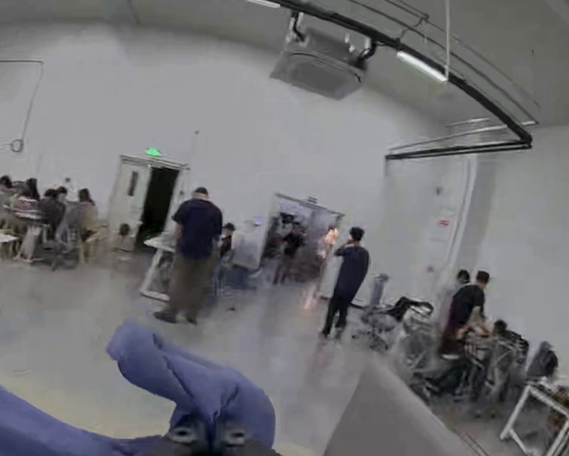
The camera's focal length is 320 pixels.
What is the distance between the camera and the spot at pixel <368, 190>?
24.7 feet

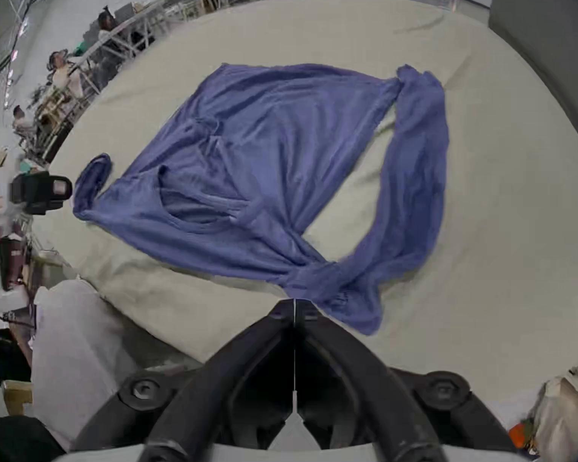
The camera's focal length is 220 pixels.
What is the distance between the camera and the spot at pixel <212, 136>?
1.0 feet

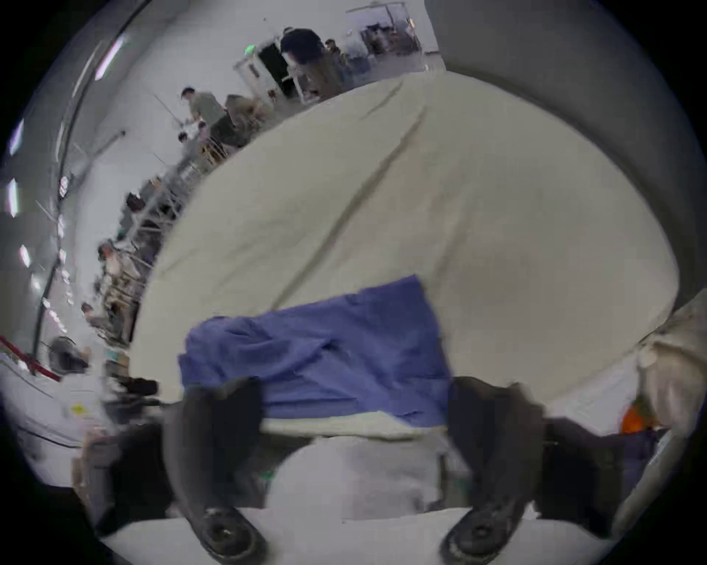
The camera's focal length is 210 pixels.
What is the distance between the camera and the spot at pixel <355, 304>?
0.9 feet

